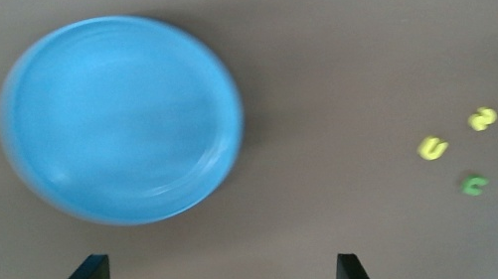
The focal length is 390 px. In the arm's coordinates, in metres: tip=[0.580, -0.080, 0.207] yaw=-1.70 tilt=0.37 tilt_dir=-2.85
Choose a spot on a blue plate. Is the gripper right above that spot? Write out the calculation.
Blue plate: pixel (122, 119)
Where the gripper would land: (200, 94)
Gap right in the picture ≈ -0.072 m
Gap up in the picture ≈ -0.019 m
Picture right, in the arm's axes = (cos(yaw), sin(yaw)) = (cos(-1.70), sin(-1.70)) = (-0.129, -0.992)
Picture up, in the arm's axes = (-sin(yaw), cos(yaw)) = (0.992, -0.129)
Move = gap right × picture right + gap up × picture up = -0.072 × (-0.129, -0.992) + (-0.019) × (0.992, -0.129) = (-0.010, 0.074) m
Goal = tip + move = (0.580, -0.080) + (-0.010, 0.074) = (0.570, -0.006) m
Length of the move = √((-0.010)² + 0.074²) = 0.075 m
Lined up (within 0.02 m)? 0.075 ≥ 0.02, so no
